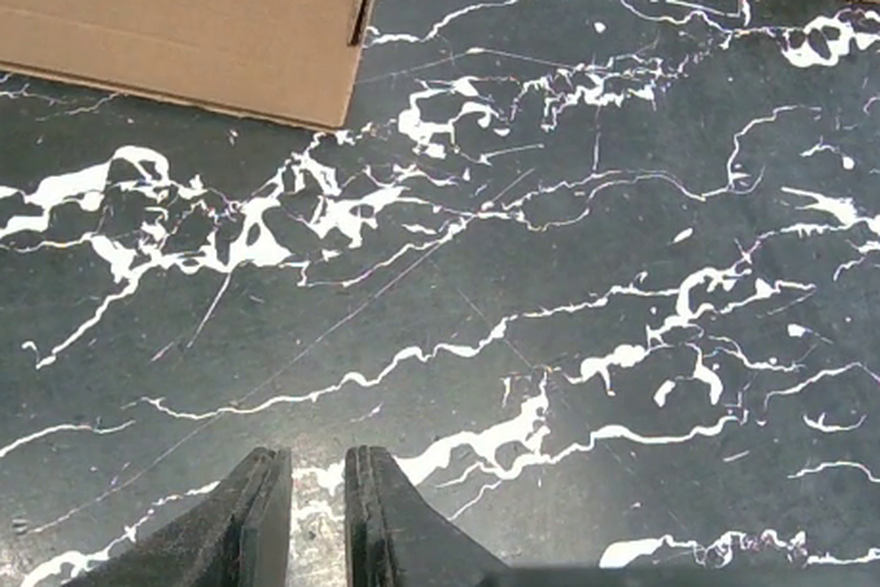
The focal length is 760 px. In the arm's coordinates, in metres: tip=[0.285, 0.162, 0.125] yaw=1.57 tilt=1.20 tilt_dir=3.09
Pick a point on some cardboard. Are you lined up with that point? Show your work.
Cardboard: at (209, 8)
Where the gripper would land if it went straight down: (275, 531)
Gap right in the image ≈ -0.030 m
Gap up in the image ≈ 0.158 m
Image right, in the arm's axes = (cos(yaw), sin(yaw)) = (cos(1.57), sin(1.57)) = (0.001, 1.000)
Image up, in the arm's axes = (-sin(yaw), cos(yaw)) = (-1.000, 0.001)
Move = gap right × image right + gap up × image up = -0.030 × (0.001, 1.000) + 0.158 × (-1.000, 0.001) = (-0.158, -0.030) m
New position = tip + move = (0.285, 0.162) + (-0.158, -0.030) = (0.127, 0.132) m
Length of the move = √((-0.158)² + (-0.030)²) = 0.161 m
Lined up (within 0.02 m)? 0.161 ≥ 0.02, so no
